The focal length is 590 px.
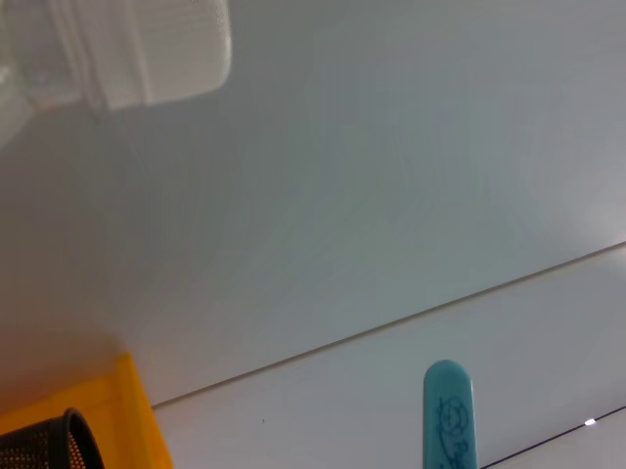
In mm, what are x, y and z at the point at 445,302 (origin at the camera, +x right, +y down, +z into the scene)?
(132, 62, 564)

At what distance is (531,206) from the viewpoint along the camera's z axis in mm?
525

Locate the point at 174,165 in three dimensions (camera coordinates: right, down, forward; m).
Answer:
(-0.083, -0.045, 0.377)

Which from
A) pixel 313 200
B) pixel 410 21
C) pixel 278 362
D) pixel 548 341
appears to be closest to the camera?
pixel 410 21

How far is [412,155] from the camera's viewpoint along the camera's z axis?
17.27 inches

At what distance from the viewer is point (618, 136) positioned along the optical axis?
20.17 inches

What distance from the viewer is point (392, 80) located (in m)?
0.395

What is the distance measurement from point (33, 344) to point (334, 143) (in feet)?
0.838

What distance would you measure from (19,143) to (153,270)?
0.122 m

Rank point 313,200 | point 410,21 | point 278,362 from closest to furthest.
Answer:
point 410,21, point 313,200, point 278,362

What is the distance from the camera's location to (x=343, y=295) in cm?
50.5

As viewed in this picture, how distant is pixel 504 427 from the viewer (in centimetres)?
78.7

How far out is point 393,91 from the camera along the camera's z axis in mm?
400

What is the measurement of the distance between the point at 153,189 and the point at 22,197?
76mm

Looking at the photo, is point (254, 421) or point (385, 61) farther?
point (254, 421)

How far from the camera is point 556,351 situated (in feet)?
2.320

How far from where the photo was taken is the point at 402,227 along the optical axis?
0.480m

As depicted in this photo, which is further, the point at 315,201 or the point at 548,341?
the point at 548,341

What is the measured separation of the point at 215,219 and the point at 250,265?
0.053 m

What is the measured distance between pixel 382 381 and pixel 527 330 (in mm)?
174

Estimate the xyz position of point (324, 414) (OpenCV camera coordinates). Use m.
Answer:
(0.018, 0.182, 0.609)

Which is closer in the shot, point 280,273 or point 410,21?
point 410,21

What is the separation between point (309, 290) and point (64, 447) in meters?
0.261
